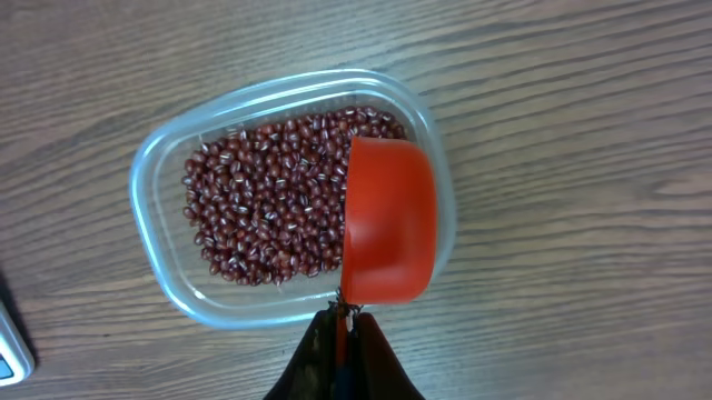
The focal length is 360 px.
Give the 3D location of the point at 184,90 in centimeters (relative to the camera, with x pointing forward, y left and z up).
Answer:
(24.4, 11.5, 7.3)

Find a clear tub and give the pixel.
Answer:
[149,222]

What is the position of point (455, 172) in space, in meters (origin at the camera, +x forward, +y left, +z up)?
(0.239, -0.068, 0.017)

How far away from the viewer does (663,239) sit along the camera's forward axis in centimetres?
23.5

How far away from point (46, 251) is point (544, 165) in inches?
14.45

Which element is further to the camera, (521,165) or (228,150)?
(521,165)

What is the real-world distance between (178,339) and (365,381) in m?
0.269

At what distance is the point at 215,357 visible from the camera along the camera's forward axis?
0.914 ft

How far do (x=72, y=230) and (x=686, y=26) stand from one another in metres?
0.432

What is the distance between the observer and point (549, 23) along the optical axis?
8.60 inches

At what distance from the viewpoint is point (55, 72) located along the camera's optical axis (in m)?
0.249

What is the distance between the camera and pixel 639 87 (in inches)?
8.70

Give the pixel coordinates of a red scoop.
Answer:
[386,222]

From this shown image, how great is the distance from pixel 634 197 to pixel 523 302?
99 millimetres

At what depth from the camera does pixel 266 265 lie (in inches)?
8.41

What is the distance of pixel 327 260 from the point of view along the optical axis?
211 mm

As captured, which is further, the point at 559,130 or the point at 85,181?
the point at 85,181

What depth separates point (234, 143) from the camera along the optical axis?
0.205 meters

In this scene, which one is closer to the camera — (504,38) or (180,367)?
(504,38)
